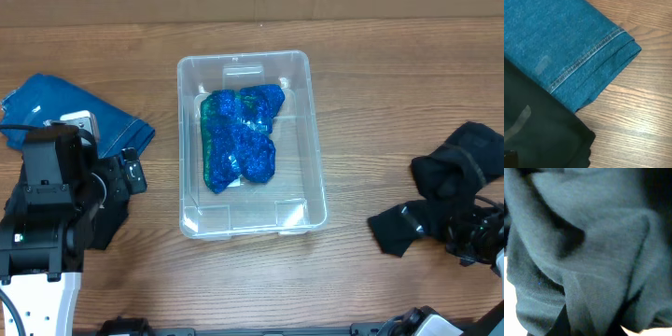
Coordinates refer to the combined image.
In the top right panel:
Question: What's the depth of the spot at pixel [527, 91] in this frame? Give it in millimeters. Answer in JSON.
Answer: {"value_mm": 309}

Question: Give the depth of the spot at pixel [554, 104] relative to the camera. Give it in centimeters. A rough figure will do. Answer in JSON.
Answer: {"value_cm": 31}

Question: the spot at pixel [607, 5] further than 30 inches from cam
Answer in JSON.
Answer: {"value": false}

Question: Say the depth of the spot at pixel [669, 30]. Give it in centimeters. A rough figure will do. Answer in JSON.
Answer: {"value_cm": 38}

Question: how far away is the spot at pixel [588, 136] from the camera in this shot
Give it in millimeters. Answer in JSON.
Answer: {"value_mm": 308}

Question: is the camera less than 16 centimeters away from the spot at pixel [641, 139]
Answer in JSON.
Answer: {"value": false}

